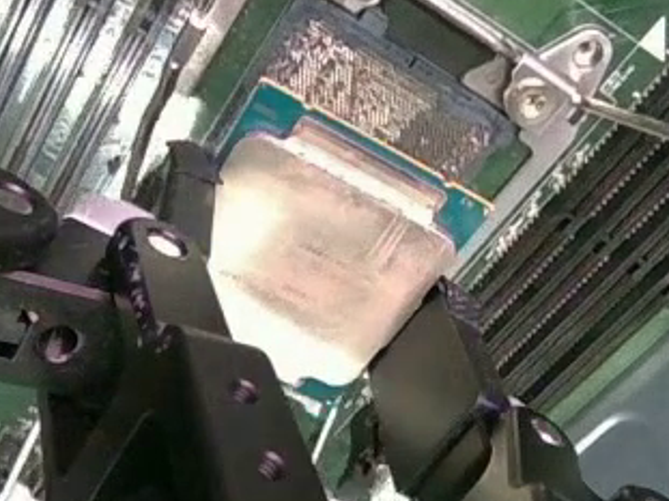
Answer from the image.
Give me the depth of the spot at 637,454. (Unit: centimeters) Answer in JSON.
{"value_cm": 20}
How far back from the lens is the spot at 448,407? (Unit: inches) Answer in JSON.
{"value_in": 5}
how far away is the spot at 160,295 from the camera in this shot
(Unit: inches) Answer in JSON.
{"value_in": 4}
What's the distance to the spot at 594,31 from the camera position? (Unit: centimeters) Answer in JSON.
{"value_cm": 17}
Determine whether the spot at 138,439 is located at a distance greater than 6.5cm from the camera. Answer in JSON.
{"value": true}
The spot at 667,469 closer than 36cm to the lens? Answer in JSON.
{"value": true}
